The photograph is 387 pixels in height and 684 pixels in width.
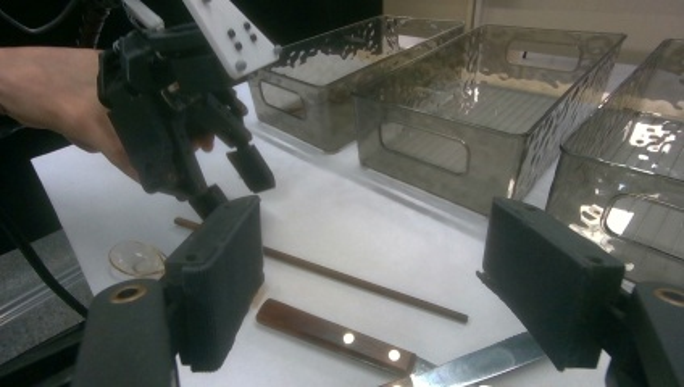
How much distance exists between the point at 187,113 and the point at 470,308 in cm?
22.8

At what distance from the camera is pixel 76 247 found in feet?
0.992

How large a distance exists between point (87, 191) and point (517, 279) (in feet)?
1.397

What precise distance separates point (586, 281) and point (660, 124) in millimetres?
406

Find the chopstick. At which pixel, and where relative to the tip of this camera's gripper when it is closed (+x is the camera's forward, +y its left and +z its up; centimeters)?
(355, 282), offset (12.7, -0.1, -5.5)

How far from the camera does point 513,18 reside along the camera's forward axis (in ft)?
3.686

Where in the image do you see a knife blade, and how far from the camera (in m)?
(475,366), 0.179 m

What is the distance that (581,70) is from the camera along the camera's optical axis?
39.8 cm

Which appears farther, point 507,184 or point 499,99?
point 499,99

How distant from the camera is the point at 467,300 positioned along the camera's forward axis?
0.220 meters

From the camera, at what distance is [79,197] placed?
36.4cm

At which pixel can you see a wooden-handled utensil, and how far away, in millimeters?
(331, 334), 202 millimeters

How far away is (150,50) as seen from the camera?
18.6cm

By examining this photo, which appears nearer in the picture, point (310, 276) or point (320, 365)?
point (320, 365)

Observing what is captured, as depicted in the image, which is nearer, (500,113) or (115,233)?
(115,233)

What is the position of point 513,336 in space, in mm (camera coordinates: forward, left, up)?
(188, -93, -77)

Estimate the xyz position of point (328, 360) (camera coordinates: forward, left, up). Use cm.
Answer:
(19.9, 0.7, -9.5)

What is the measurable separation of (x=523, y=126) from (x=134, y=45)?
1.194ft

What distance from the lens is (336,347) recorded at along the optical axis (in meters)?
0.197

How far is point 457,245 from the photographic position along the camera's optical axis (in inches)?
10.14
